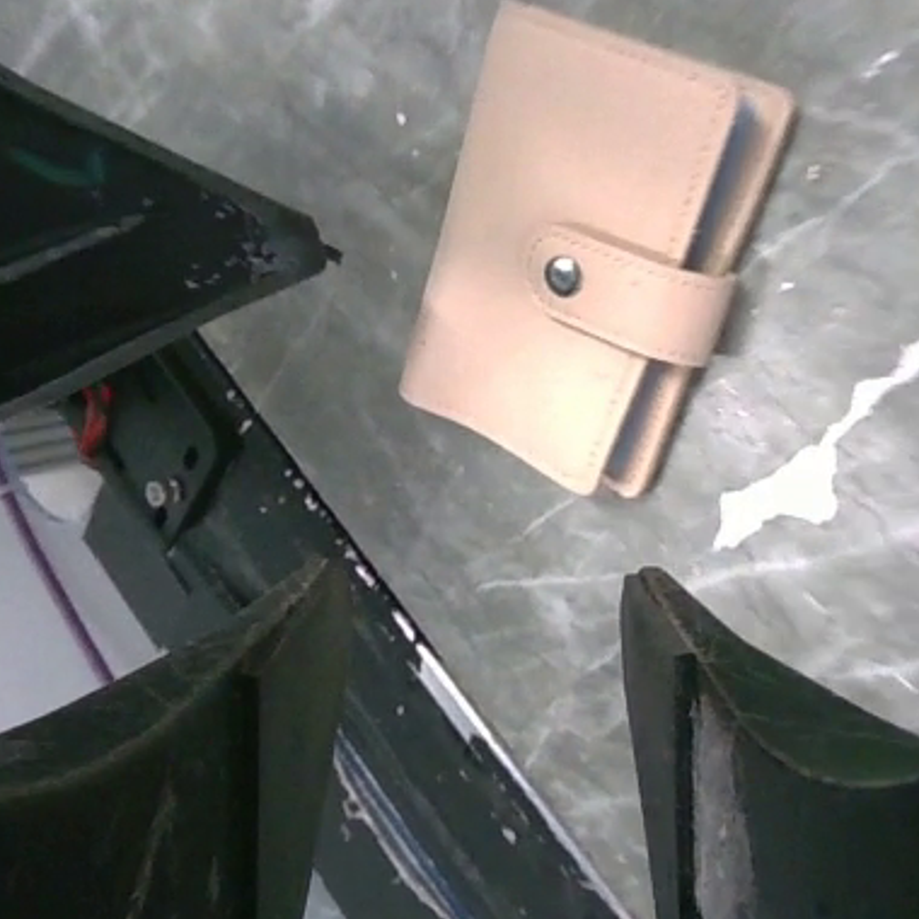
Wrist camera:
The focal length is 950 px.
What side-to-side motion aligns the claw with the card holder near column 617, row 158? It comes to 0.025 m to the right.
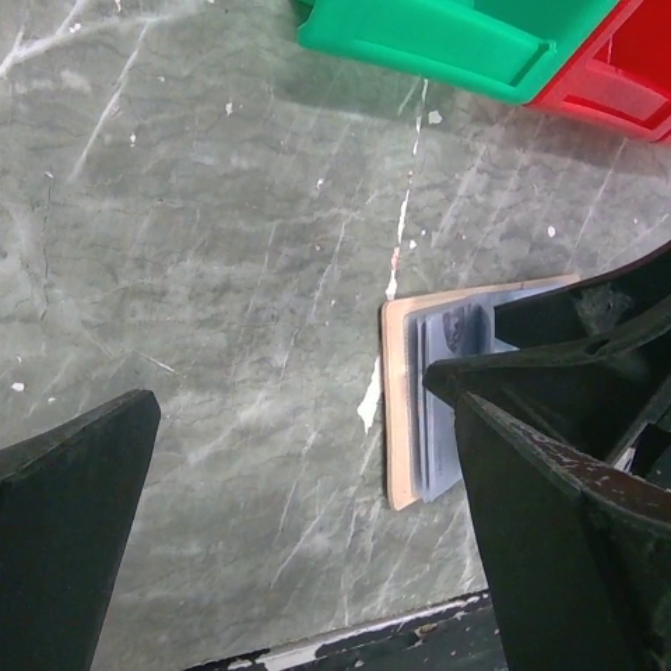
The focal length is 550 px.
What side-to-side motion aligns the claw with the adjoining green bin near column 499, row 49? It comes to 0.066 m to the right.
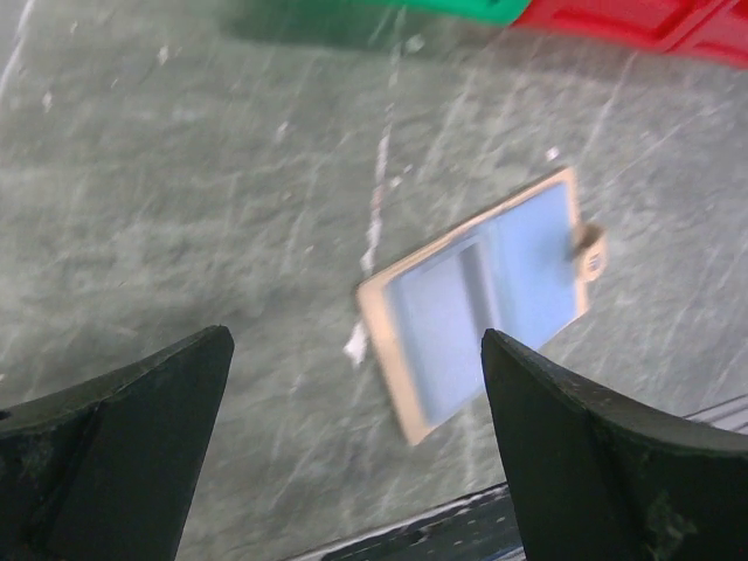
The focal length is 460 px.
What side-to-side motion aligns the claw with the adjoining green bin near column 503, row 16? It comes to 0.050 m to the right.
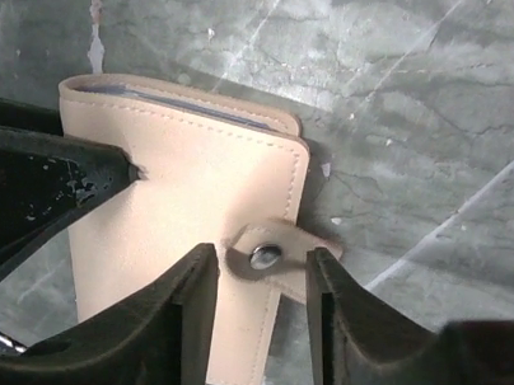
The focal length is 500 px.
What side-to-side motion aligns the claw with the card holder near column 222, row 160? It comes to 0.014 m to the left.
